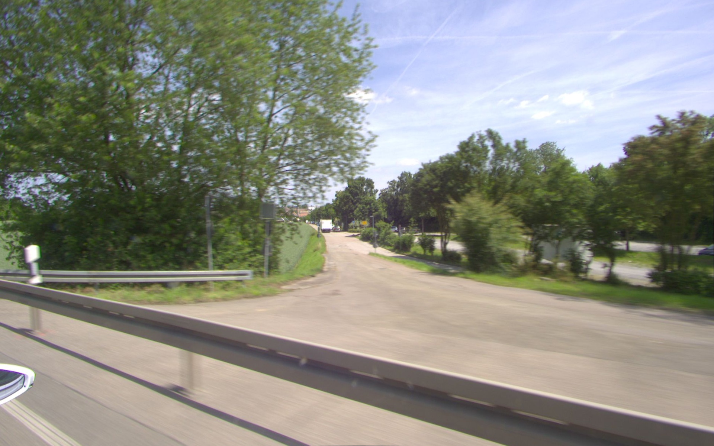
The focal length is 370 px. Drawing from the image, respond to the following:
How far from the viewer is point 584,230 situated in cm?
2388

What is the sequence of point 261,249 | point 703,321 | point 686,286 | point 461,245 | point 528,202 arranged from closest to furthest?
point 703,321 → point 261,249 → point 461,245 → point 686,286 → point 528,202

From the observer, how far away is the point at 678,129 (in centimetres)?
1923

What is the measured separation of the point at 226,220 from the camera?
43.3ft

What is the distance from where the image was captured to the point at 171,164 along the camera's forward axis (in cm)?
1451

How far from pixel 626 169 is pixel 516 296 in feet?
46.7

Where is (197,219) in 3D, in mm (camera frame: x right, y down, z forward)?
(-5930, -385, 13523)

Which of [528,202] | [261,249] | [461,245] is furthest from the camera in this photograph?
[528,202]

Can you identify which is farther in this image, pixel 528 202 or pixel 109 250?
pixel 528 202

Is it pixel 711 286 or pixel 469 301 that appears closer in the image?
pixel 469 301

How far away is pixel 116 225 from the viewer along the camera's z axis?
1203 cm

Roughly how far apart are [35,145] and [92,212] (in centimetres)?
271

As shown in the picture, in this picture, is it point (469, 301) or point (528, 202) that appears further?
point (528, 202)

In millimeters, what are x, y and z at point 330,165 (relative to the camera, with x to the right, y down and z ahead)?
(-1392, -3161, 18780)

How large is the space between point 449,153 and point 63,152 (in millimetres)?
27559

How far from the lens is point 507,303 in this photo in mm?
10343

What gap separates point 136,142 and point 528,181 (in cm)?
2399

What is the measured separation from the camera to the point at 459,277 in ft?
53.0

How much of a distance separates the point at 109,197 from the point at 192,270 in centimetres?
341

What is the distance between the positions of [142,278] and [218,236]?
309 cm

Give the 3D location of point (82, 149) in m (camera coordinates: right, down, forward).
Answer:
(-7.82, -2.19, 10.37)

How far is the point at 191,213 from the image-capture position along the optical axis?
1391cm

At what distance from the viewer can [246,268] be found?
47.8ft
